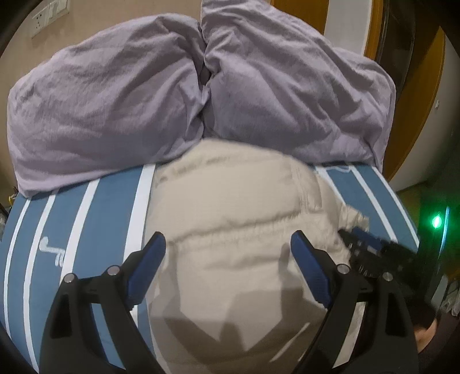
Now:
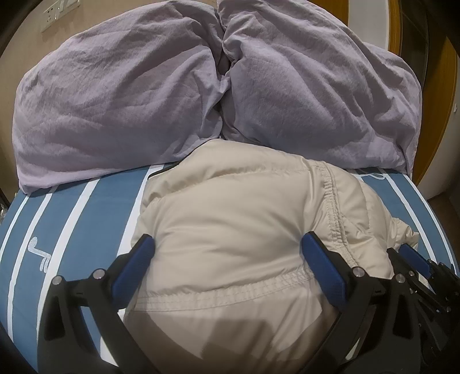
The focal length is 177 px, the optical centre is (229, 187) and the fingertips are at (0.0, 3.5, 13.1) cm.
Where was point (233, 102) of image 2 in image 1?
[212, 110]
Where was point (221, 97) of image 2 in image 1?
[202, 107]
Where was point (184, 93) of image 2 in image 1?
[172, 104]
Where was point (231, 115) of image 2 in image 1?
[211, 121]
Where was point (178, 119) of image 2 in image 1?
[167, 126]
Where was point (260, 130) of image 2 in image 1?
[235, 134]
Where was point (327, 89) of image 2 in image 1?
[293, 99]
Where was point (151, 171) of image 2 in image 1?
[146, 170]
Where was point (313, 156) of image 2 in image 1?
[282, 153]
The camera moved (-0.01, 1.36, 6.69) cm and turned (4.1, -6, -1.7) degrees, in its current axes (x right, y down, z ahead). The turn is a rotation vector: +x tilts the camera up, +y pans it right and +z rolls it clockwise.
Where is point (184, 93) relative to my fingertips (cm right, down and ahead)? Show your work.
In image 1: (172, 104)
Lens distortion: noticeable, but triangulation still works here
Corrected for the turn = (172, 104) rotated by (-4.1, 6, 1.7) degrees = (195, 120)
Disparity in y = 120 - 93 = 27 px
Pixels from centre = 120 - 187 = -67 px
Depth = (focal length * move down - pixels from centre * move ahead) / disparity = (177 * 1.36 - (-67) * 6.69) / 27 = (240.72 - (-448.23)) / 27 = 688.95 / 27 = 25.5 cm
Right of the camera ≈ -7.3 cm
Down from the camera ≈ -15.5 cm
Offset = (right, down, depth) - fingertips = (-7.3, -15.5, 25.5) - (0.0, 3.5, 13.1) = (-7.3, -19.0, 12.4) cm
Is that point where the fingertips would close? no
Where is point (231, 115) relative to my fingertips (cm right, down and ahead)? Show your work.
In image 1: (211, 121)
Lens distortion: small
Corrected for the turn = (211, 121) rotated by (-4.1, 6, 1.7) degrees = (232, 135)
Disparity in y = 135 - 115 = 20 px
Pixels from centre = 135 - 187 = -52 px
Depth = (focal length * move down - pixels from centre * move ahead) / disparity = (177 * 1.36 - (-52) * 6.69) / 20 = (240.72 - (-347.88)) / 20 = 588.6 / 20 = 29.4 cm
Right of the camera ≈ 0.5 cm
Down from the camera ≈ -12.7 cm
Offset = (right, down, depth) - fingertips = (0.5, -12.7, 29.4) - (0.0, 3.5, 13.1) = (0.5, -16.2, 16.3) cm
Is that point where the fingertips would close? no
